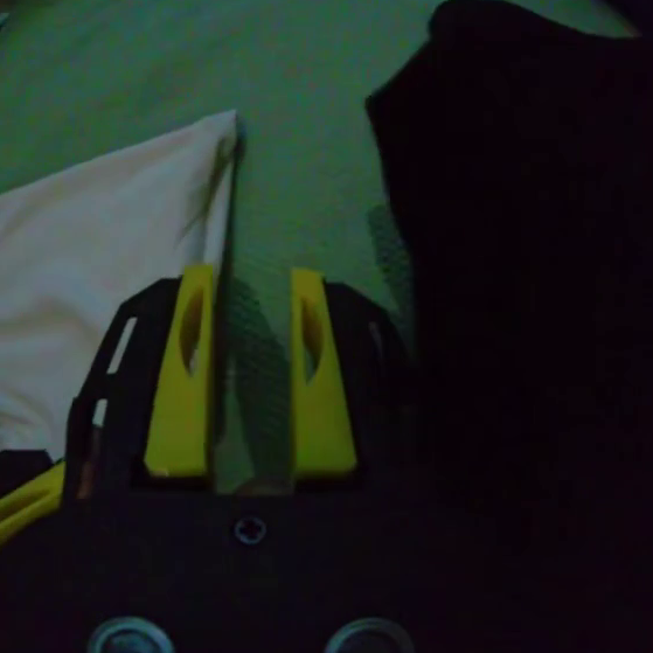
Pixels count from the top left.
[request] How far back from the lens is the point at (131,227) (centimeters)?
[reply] 30.2cm.
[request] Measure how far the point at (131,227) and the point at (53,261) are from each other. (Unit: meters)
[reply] 0.121m.
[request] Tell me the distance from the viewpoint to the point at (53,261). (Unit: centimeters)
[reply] 30.0cm.
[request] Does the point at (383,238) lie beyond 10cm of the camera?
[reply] Yes.
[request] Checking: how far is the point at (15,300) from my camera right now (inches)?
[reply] 11.5in.
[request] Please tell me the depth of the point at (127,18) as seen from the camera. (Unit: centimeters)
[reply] 42.5cm.
